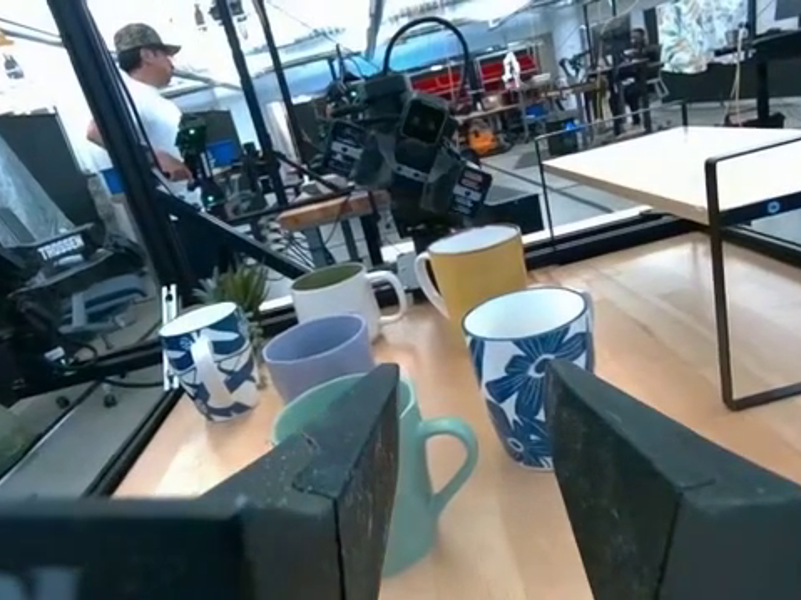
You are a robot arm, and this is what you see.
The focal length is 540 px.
Query: With scissors working down from the picture's top, which of the blue-patterned mug near 519,340 or the sage green mug near 418,507 do they reach first?
(A) the sage green mug
(B) the blue-patterned mug
Result: B
Query: If the robot collected items in top-down order as shown in the photo, which of the sage green mug near 418,507 or the blue-patterned mug near 519,340 would be collected earlier?
(A) the blue-patterned mug
(B) the sage green mug
Result: A
Query: Turned upside down, would this picture show the blue-patterned mug near 519,340 on the gripper's right?
(A) no
(B) yes
Result: A
